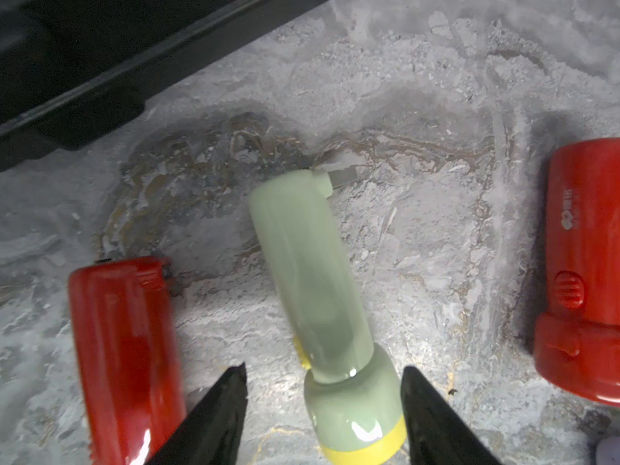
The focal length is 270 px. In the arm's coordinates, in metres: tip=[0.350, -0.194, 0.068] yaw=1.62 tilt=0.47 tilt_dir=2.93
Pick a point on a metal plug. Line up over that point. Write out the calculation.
Metal plug: at (342, 177)
Going straight down, the gripper lands at: (317, 352)
Error right in the image ≈ 0.018 m
Error up in the image ≈ 0.076 m
Image right, in the arm's axes = (cos(yaw), sin(yaw)) = (cos(1.62), sin(1.62)) = (-0.049, 0.999)
Image up, in the arm's axes = (-sin(yaw), cos(yaw)) = (-0.999, -0.049)
Move = error right × image right + error up × image up = 0.018 × (-0.049, 0.999) + 0.076 × (-0.999, -0.049) = (-0.077, 0.014) m
Goal = tip + move = (0.350, -0.194) + (-0.077, 0.014) = (0.273, -0.180) m
Length of the move = √((-0.077)² + 0.014²) = 0.078 m
Lined up to begin with (within 0.02 m)? 0.078 ≥ 0.02, so no
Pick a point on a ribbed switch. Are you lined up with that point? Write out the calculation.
Ribbed switch: at (570, 290)
Going straight down, the gripper lands at: (317, 352)
Error right in the image ≈ 0.131 m
Error up in the image ≈ 0.020 m
Image right, in the arm's axes = (cos(yaw), sin(yaw)) = (cos(1.62), sin(1.62)) = (-0.049, 0.999)
Image up, in the arm's axes = (-sin(yaw), cos(yaw)) = (-0.999, -0.049)
Move = error right × image right + error up × image up = 0.131 × (-0.049, 0.999) + 0.020 × (-0.999, -0.049) = (-0.026, 0.130) m
Goal = tip + move = (0.350, -0.194) + (-0.026, 0.130) = (0.324, -0.064) m
Length of the move = √((-0.026)² + 0.130²) = 0.133 m
Lined up (within 0.02 m)? 0.133 ≥ 0.02, so no
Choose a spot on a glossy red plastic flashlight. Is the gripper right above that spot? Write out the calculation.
Glossy red plastic flashlight: at (125, 357)
Going straight down, the gripper lands at: (317, 352)
Error right in the image ≈ -0.079 m
Error up in the image ≈ 0.001 m
Image right, in the arm's axes = (cos(yaw), sin(yaw)) = (cos(1.62), sin(1.62)) = (-0.049, 0.999)
Image up, in the arm's axes = (-sin(yaw), cos(yaw)) = (-0.999, -0.049)
Move = error right × image right + error up × image up = -0.079 × (-0.049, 0.999) + 0.001 × (-0.999, -0.049) = (0.003, -0.079) m
Goal = tip + move = (0.350, -0.194) + (0.003, -0.079) = (0.353, -0.273) m
Length of the move = √(0.003² + (-0.079)²) = 0.079 m
Lined up (within 0.02 m)? 0.079 ≥ 0.02, so no
